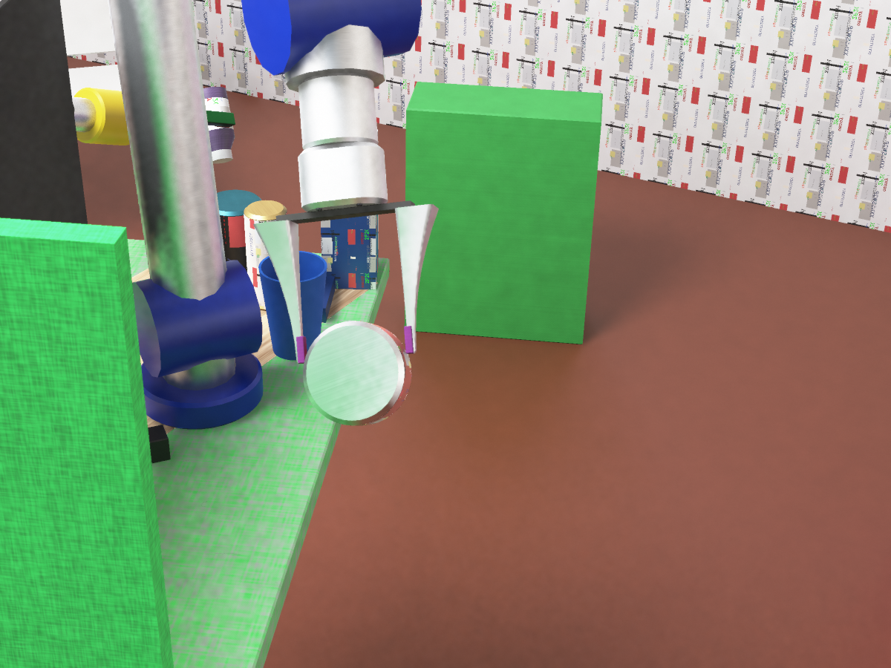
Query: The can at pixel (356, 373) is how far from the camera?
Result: About 1.11 metres
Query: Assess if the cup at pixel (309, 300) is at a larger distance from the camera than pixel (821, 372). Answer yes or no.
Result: No
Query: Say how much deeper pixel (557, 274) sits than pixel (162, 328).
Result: About 1.94 metres
